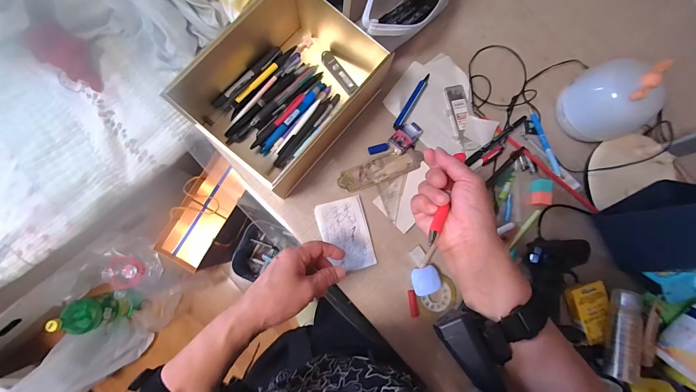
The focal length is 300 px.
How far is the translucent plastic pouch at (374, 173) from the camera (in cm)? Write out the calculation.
Opposite edges: (337, 185), (422, 153)
True size parallel to the image plane ≈ 14.3 cm
Apparent size = √((422 - 337)² + (185 - 153)²) = 91 px
Distance = focal length × true size / apparent size = 300 × 14.3 / 91 = 47.1 cm
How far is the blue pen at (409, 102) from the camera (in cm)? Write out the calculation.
Opposite edges: (428, 73), (395, 129)
True size parallel to the image plane ≈ 10.7 cm
Apparent size = √((428 - 395)² + (129 - 73)²) = 65 px
Distance = focal length × true size / apparent size = 300 × 10.7 / 65 = 49.4 cm
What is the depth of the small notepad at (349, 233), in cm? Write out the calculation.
Opposite edges: (335, 200), (355, 270)
True size parallel to the image plane ≈ 11.2 cm
Apparent size = √((355 - 335)² + (270 - 200)²) = 73 px
Distance = focal length × true size / apparent size = 300 × 11.2 / 73 = 46.0 cm
